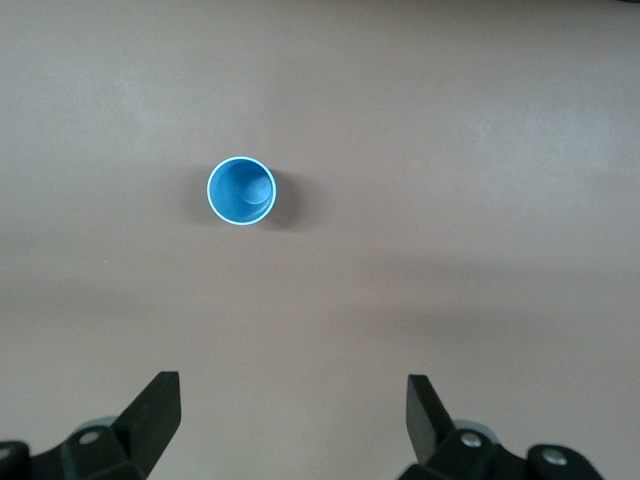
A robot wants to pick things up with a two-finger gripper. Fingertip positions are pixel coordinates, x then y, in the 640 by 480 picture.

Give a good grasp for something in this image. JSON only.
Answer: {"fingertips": [[234, 154], [254, 225]]}

